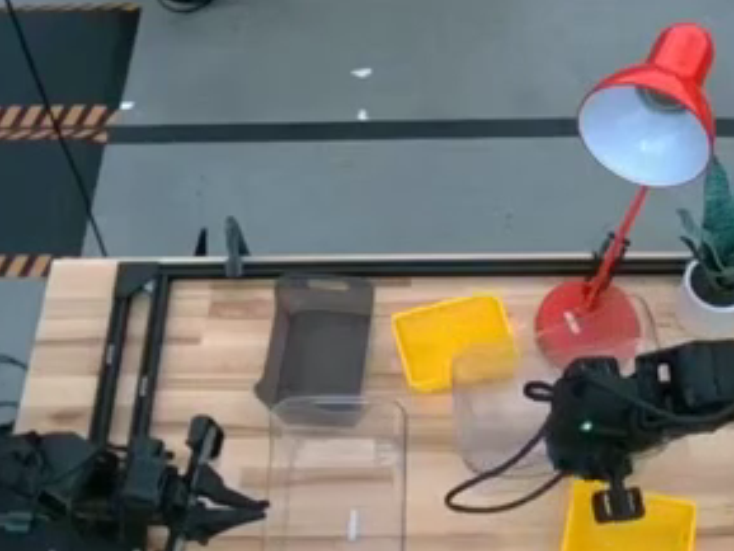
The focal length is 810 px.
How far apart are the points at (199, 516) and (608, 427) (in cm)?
41.5
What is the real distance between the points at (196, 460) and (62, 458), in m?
0.134
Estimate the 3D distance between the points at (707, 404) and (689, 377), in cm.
3.0
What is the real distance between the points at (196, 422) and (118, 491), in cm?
10.3
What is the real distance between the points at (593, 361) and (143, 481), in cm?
47.7
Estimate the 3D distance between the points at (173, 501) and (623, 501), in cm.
46.9
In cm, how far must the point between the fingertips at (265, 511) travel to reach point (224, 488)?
4.8
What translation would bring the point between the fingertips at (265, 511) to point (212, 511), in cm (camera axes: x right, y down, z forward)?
-5.2, -0.2, -1.1
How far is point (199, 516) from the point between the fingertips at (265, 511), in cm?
6.5
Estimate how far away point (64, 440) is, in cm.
77.4
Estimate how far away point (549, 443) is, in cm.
82.5
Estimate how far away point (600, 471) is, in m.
0.864
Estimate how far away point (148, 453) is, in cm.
78.4
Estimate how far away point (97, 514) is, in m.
0.836
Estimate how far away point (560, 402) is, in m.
0.771
